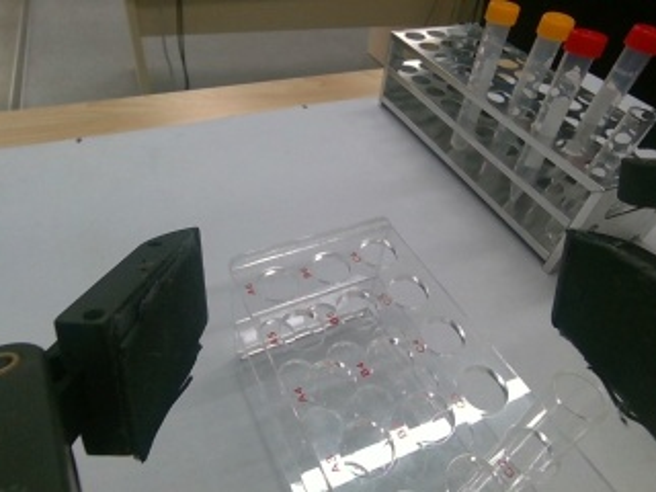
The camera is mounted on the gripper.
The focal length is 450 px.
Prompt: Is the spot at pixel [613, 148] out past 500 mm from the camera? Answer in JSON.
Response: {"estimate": false}

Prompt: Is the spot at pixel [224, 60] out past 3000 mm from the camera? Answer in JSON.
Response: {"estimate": false}

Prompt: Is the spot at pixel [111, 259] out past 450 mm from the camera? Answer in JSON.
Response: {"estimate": false}

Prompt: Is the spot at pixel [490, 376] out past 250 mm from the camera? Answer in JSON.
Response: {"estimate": false}

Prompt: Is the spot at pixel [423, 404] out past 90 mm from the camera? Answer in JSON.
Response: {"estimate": true}

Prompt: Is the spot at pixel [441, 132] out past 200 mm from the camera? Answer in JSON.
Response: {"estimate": true}

